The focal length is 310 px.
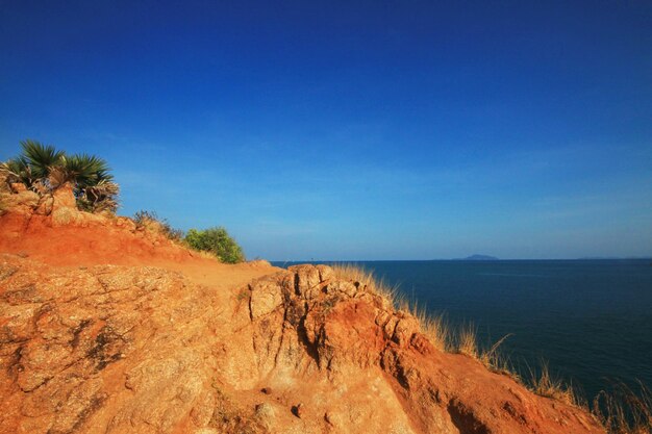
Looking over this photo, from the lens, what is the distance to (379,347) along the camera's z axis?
320 inches

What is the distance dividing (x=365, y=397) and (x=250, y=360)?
10.0ft

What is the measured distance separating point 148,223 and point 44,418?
839 centimetres

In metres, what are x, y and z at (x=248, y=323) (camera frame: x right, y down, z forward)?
(-2.15, 2.95, 8.55)

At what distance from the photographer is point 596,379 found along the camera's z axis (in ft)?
55.5

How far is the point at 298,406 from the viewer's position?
7102 millimetres

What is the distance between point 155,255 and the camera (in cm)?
1028

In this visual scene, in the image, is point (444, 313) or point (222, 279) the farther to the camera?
point (444, 313)

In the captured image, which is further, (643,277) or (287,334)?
(643,277)

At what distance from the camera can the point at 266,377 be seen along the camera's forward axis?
7.99m

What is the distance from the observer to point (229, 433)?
6.40 meters

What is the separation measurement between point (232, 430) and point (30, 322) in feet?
15.2

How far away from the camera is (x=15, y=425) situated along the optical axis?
5355 millimetres

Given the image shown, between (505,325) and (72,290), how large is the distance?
32.2m

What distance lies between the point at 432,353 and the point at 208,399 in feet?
18.3

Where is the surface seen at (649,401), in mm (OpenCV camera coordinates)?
(14416, 8218, 13727)

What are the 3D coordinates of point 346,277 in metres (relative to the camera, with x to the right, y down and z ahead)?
(0.64, 1.90, 9.70)

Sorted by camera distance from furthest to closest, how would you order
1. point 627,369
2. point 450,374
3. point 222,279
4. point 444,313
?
point 444,313
point 627,369
point 222,279
point 450,374

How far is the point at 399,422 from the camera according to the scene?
7.11 m

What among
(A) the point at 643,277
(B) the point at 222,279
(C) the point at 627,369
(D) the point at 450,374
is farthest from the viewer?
(A) the point at 643,277

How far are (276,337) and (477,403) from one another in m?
5.09

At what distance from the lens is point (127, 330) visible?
6.88m

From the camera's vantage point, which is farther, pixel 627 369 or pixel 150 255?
pixel 627 369
